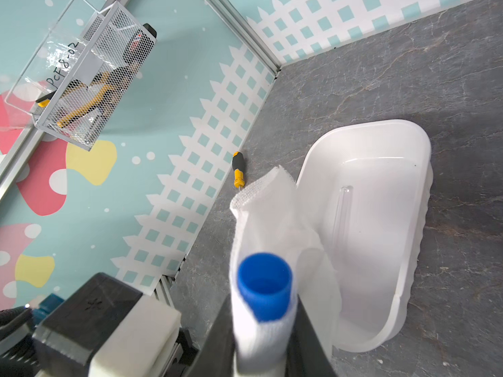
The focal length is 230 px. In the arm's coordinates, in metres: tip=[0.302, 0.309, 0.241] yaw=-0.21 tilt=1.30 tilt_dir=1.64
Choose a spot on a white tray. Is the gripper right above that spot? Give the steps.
White tray: pixel (423, 149)
Going straight down, the gripper lands at: (425, 360)
Error right in the image ~ 0.086 m
Error up in the image ~ 0.158 m
Image right, in the arm's axes = (cos(yaw), sin(yaw)) = (cos(-0.21), sin(-0.21)) = (0.978, -0.208)
Image up, in the arm's axes = (-sin(yaw), cos(yaw)) = (0.208, 0.978)
Move = error right * image right + error up * image up = 0.086 * (0.978, -0.208) + 0.158 * (0.208, 0.978) = (0.117, 0.137) m
Goal = tip + move = (0.302, 0.309) + (0.117, 0.137) = (0.419, 0.446) m
Distance to move = sqrt(0.117**2 + 0.137**2) = 0.180 m
Lined up (within 0.02 m)? 0.180 >= 0.02, so no
